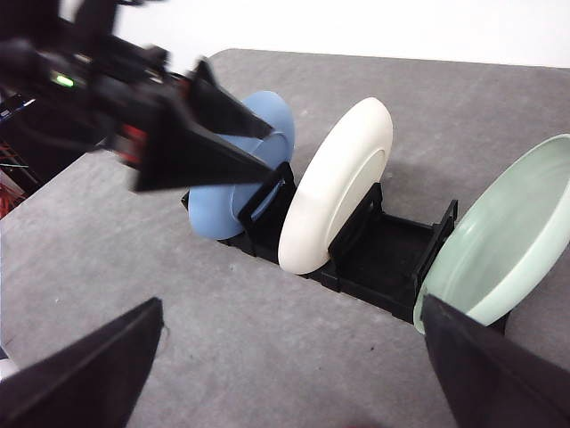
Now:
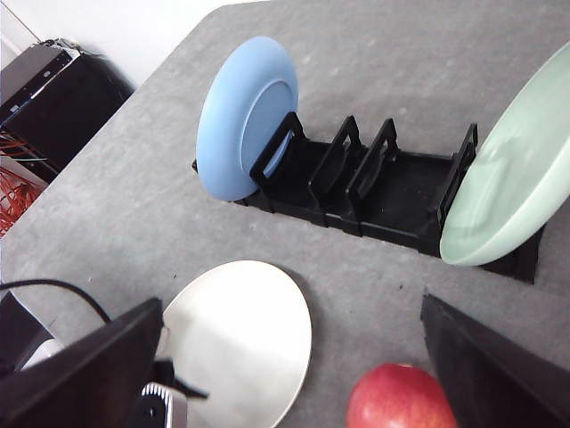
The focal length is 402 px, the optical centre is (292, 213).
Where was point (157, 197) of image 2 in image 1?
[139, 224]
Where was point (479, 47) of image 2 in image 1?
[465, 127]
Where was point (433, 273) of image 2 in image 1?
[404, 338]
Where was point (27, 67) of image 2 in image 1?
hidden
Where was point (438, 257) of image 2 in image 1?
[411, 323]
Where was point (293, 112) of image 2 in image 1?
[286, 162]
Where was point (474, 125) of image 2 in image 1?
[455, 201]
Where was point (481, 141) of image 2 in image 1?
[460, 215]
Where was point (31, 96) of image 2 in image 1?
[24, 104]
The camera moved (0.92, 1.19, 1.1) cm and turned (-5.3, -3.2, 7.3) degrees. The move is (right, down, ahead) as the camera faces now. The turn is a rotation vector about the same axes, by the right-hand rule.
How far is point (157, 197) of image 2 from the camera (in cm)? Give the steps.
In image 1: (139, 224)
Lens distortion: small
With the camera's turn undone = (139, 224) rotated by (5.3, 3.2, -7.3) degrees = (164, 205)
Disparity in y = 205 − 197 = 8 px, too small to triangulate
Estimated depth ≈ 65.6 cm
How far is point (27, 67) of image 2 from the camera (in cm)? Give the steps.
In image 1: hidden, so can't triangulate
Estimated depth ≈ 161.7 cm
